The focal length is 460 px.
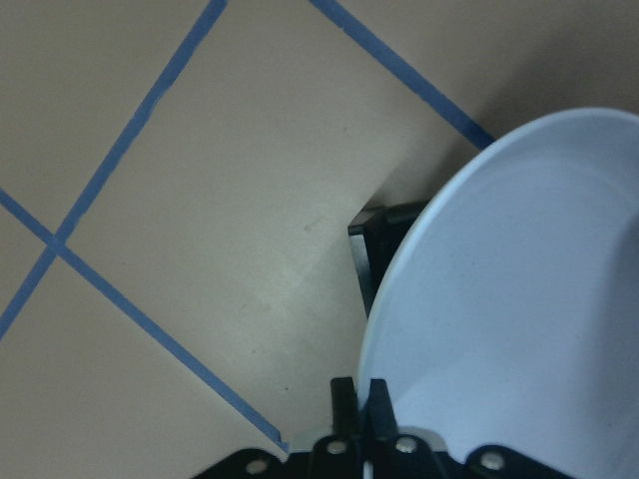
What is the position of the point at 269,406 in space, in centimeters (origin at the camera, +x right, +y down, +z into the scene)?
(-3.9, 12.0, 33.1)

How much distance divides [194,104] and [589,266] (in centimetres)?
24.6

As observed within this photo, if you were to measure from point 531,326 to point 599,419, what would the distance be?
0.06 meters

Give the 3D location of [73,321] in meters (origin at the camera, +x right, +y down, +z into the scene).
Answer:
(-0.189, 0.063, 0.349)

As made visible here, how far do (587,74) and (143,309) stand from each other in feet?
1.06

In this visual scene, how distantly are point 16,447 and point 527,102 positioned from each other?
461 mm

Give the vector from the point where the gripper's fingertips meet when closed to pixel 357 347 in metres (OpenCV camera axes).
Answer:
(0.011, 0.015, 0.150)

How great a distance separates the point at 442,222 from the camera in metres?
0.17

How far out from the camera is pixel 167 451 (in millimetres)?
350

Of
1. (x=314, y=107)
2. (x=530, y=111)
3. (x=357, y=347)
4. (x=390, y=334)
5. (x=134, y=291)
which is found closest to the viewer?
(x=390, y=334)

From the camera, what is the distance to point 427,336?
0.19 meters

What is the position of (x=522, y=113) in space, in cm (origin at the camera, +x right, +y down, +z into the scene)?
(11.4, -7.2, 26.5)

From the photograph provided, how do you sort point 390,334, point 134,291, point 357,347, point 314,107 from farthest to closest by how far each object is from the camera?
point 134,291, point 357,347, point 314,107, point 390,334

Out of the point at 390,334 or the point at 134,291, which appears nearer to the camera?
the point at 390,334

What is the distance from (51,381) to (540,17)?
42.5 cm

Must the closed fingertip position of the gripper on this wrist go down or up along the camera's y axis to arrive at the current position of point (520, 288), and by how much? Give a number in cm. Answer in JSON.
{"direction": "up", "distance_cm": 3.7}

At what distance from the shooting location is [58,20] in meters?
0.31

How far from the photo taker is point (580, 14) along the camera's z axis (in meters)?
0.25

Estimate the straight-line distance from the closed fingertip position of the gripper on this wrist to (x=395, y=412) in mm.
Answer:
31

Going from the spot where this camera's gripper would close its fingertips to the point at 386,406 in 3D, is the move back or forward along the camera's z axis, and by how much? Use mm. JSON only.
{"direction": "back", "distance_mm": 23}

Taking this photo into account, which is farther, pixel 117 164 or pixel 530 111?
pixel 117 164

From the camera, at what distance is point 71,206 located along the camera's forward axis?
0.33 m

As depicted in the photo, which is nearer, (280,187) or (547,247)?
(547,247)

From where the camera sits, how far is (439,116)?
0.904 feet

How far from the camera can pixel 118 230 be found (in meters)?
0.33

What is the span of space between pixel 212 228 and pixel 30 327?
17.5cm

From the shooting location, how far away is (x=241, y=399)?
334 mm
